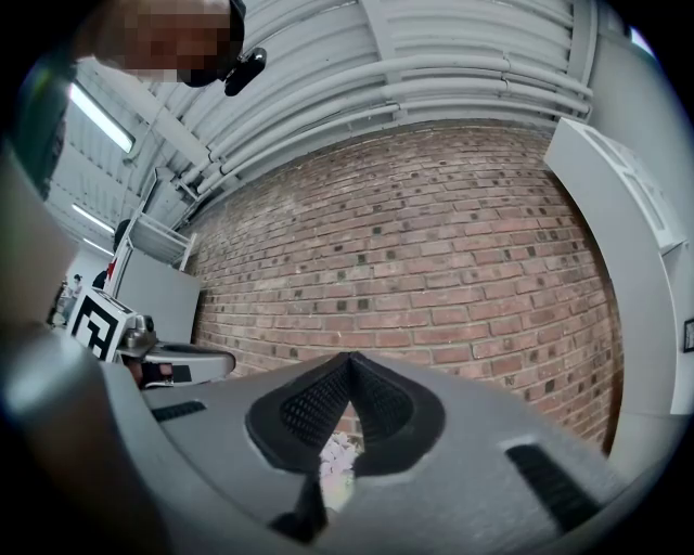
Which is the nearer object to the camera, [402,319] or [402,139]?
[402,319]

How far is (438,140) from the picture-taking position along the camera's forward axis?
735 mm

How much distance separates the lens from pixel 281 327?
2.081ft

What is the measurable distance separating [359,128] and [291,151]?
624mm

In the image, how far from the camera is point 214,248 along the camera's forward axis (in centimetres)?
111.3

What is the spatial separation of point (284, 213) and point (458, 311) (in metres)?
0.982

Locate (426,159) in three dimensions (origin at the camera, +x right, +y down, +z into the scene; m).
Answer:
(0.395, -0.586, 0.705)

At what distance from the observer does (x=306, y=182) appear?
3.136 ft

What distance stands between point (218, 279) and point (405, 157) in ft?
4.495

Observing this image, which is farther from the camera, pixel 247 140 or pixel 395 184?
pixel 247 140

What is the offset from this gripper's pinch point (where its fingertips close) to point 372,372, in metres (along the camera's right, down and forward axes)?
(0.019, 0.001, -0.026)

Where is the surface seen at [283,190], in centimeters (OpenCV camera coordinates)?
(-46.2, -57.4, 102.2)

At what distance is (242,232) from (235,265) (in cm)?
26.3

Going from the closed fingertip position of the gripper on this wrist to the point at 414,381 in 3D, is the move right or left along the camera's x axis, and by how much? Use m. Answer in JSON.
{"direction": "right", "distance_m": 0.038}

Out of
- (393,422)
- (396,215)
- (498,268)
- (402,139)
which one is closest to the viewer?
(393,422)

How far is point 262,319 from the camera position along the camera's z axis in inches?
26.87

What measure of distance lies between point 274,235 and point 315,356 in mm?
665

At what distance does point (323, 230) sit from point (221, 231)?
3.535 ft

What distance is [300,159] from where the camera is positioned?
3.706ft

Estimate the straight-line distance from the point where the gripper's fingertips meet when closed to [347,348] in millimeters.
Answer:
462

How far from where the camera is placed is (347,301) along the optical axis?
58.0cm

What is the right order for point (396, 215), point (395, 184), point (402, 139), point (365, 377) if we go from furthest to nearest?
point (402, 139)
point (395, 184)
point (396, 215)
point (365, 377)

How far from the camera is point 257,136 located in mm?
984

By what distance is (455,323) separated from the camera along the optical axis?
43.7 cm

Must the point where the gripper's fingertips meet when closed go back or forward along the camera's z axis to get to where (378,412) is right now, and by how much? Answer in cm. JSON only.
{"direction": "back", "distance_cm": 3.4}

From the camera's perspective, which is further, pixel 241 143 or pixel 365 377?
pixel 241 143

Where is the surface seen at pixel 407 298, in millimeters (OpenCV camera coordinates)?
(186, 84, 516)
